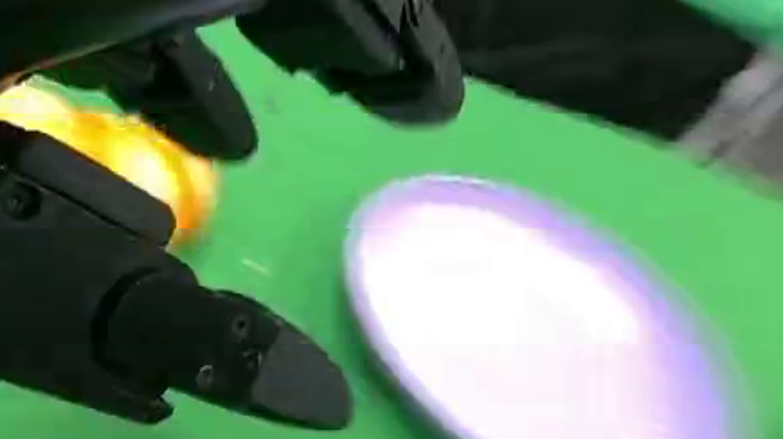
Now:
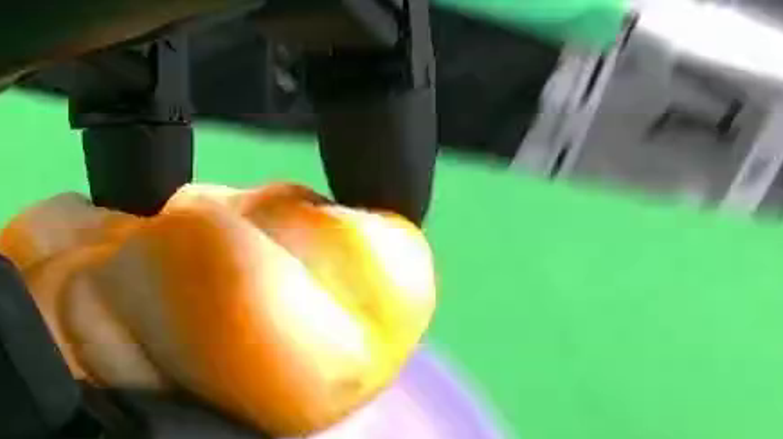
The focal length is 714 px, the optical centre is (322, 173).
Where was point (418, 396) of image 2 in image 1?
[650, 316]
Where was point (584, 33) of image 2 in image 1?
[782, 41]
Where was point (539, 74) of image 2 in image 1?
[727, 71]
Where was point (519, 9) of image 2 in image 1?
[726, 6]
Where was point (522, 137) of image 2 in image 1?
[693, 121]
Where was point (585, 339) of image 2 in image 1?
[749, 309]
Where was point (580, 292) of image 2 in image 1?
[749, 274]
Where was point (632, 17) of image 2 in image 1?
out of view
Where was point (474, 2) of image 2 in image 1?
out of view
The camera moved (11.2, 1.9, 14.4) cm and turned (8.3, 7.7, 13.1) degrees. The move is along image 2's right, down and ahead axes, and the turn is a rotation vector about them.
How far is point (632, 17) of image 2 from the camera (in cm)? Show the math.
Match in image 1: out of view, so can't triangulate
Depth ≈ 87.8 cm
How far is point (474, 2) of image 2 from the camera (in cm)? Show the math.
Match in image 1: out of view, so can't triangulate
Depth ≈ 82.5 cm
